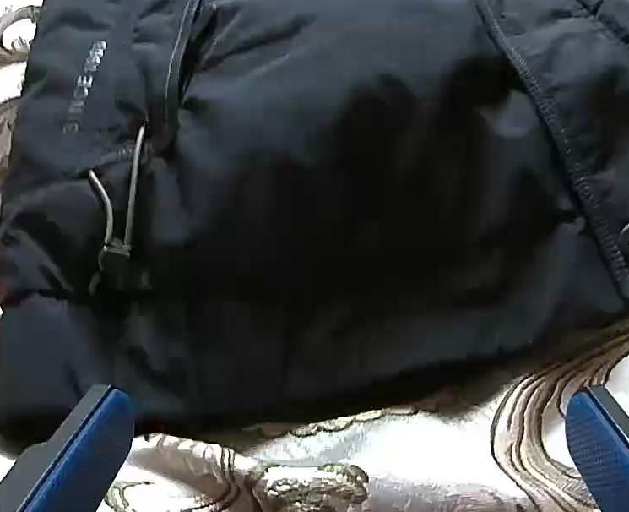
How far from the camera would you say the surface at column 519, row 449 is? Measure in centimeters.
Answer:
13.7 cm
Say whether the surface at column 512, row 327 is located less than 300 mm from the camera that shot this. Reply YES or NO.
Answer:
YES
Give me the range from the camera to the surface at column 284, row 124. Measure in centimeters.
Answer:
16.7 cm
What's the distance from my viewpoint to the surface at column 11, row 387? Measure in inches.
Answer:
5.4 in
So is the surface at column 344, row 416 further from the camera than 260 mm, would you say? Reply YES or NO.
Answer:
NO
